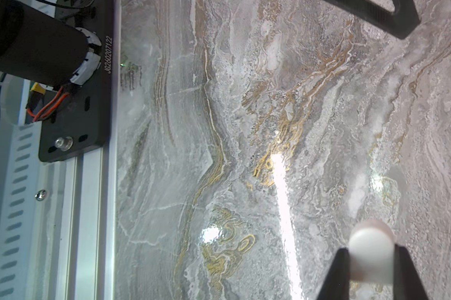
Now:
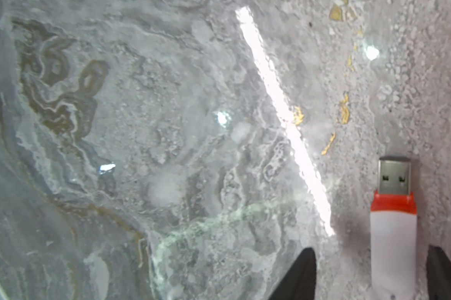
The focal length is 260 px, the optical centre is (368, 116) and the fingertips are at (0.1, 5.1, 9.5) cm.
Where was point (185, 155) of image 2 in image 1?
[286, 298]
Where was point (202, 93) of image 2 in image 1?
[305, 262]
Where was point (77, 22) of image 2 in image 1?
[249, 213]
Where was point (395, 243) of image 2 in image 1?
out of view
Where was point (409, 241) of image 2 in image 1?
out of view
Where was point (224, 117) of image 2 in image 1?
[314, 278]
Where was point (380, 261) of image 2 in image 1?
out of view
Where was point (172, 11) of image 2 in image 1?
[301, 217]
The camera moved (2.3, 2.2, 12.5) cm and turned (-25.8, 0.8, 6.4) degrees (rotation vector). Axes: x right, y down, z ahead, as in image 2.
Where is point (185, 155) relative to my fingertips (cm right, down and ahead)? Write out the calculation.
Match in image 1: (286, 298)
Lens distortion: small
Without the rotation = (286, 298) rotated by (25.8, -0.8, -6.4) degrees = (308, 165)
Shift in x = 308 - 185 = 123 px
Pixels from centre = 308 - 368 = -60 px
Depth = (focal length * move right - pixels from centre * move ahead) / shift = (260 * 2.3 - (-60) * 12.5) / 123 = (598 - (-750)) / 123 = 1348 / 123 = 11.0 cm
Right of the camera = (x - centre x) * depth / focal length = (185 - 368) * 11.0 / 260 = -7.7 cm
Down from the camera = (y - centre y) * depth / focal length = (155 - 116) * 11.0 / 260 = 1.6 cm
Offset = (right, down, depth) - fingertips = (-7.7, 1.6, 11.0) - (0.1, 5.1, 9.5) = (-7.8, -3.5, 1.5) cm
If I closed now, would that point be between the fingertips? no
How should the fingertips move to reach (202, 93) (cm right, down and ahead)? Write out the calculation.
Match in image 1: (305, 262)
Lens distortion: small
Without the rotation = (305, 262) rotated by (25.8, -0.8, -6.4) degrees = (318, 138)
Shift in x = 318 - 202 = 116 px
Pixels from centre = 318 - 368 = -50 px
Depth = (focal length * move right - pixels from centre * move ahead) / shift = (260 * 2.3 - (-50) * 12.5) / 116 = (598 - (-625)) / 116 = 1223 / 116 = 10.5 cm
Right of the camera = (x - centre x) * depth / focal length = (202 - 368) * 10.5 / 260 = -6.7 cm
Down from the camera = (y - centre y) * depth / focal length = (93 - 116) * 10.5 / 260 = -0.9 cm
Offset = (right, down, depth) - fingertips = (-6.7, -0.9, 10.5) - (0.1, 5.1, 9.5) = (-6.8, -6.0, 1.0) cm
If I closed now, would that point be between the fingertips? no
